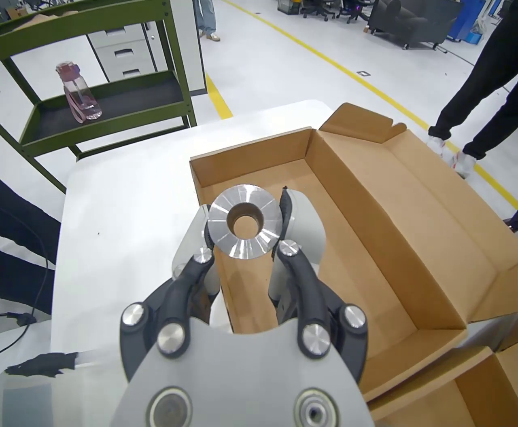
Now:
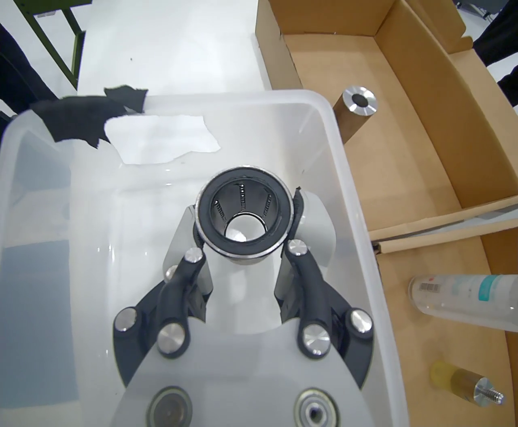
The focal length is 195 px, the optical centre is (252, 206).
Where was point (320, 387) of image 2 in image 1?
on the gripper
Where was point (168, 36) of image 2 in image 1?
[128, 204]
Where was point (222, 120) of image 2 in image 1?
hidden
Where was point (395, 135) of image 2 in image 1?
[332, 262]
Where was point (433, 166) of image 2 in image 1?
[377, 287]
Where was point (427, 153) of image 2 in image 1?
[369, 273]
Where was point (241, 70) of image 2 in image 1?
[188, 226]
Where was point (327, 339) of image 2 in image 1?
on the gripper
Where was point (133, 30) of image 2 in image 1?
[100, 202]
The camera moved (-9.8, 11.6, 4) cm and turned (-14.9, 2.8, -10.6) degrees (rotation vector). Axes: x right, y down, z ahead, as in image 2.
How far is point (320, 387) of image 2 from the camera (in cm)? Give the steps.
In image 1: it moves with the camera, so can't triangulate
Depth by eye ~ 4.7 cm
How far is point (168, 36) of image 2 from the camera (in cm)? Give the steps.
In image 1: (128, 204)
Lens distortion: too large to triangulate
Depth by eye ~ 26.2 cm
